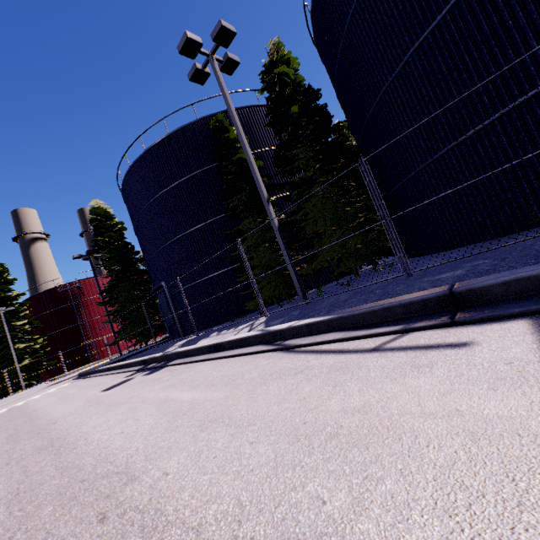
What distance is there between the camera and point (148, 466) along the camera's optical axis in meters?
2.23

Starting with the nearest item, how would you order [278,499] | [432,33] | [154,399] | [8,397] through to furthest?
[278,499]
[154,399]
[432,33]
[8,397]

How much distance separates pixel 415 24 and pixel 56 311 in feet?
158

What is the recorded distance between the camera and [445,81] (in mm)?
7535

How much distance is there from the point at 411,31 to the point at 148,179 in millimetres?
15659

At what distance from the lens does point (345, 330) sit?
3.94 meters

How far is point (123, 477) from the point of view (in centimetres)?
219

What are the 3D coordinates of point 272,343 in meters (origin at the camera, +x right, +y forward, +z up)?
(0.04, 4.96, -1.36)

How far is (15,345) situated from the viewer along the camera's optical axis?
33.6m

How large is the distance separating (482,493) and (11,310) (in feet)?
152

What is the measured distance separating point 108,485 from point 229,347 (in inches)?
158

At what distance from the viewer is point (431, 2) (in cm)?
724

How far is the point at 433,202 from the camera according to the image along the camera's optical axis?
914cm

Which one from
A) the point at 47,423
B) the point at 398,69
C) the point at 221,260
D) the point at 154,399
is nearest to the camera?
the point at 154,399

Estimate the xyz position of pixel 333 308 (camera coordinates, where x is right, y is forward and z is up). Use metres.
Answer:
(1.55, 6.57, -0.93)

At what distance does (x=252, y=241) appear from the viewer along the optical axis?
44.3 ft

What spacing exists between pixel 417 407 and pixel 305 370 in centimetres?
153

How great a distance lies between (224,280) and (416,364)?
1449 centimetres

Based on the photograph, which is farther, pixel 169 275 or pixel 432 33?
pixel 169 275

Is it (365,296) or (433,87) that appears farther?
(433,87)

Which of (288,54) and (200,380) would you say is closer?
(200,380)

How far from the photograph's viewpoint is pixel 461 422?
4.66 feet

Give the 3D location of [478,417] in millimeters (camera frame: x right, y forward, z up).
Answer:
(1091, 1410, -769)
